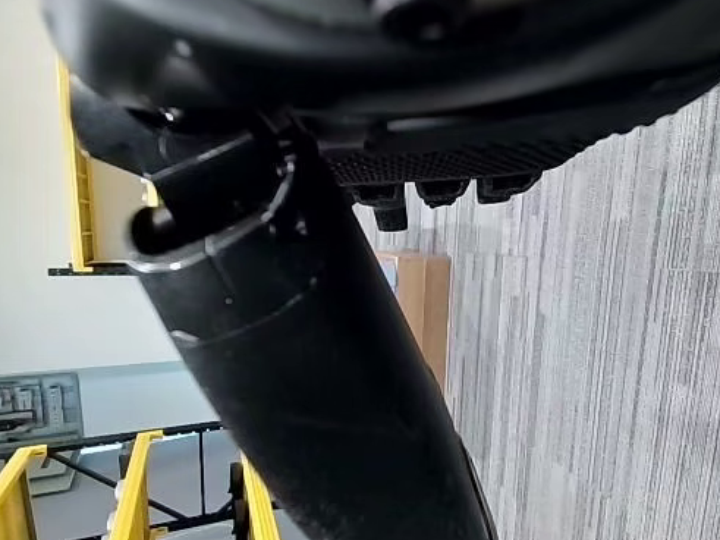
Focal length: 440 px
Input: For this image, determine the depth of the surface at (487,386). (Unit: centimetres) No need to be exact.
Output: 114 cm
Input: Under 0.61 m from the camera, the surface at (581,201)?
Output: no
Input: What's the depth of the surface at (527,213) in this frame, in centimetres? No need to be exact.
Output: 99 cm
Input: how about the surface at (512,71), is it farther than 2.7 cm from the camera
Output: yes
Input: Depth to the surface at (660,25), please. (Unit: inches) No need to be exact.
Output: 2 in
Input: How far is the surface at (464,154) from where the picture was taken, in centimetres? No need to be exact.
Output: 8 cm
